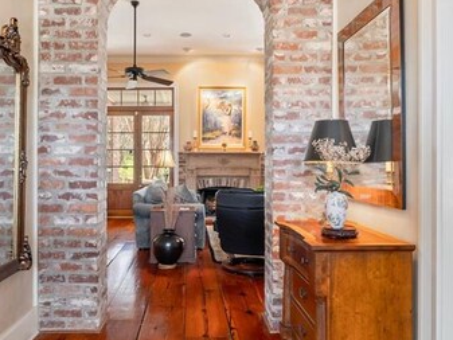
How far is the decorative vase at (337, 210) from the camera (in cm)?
225.0
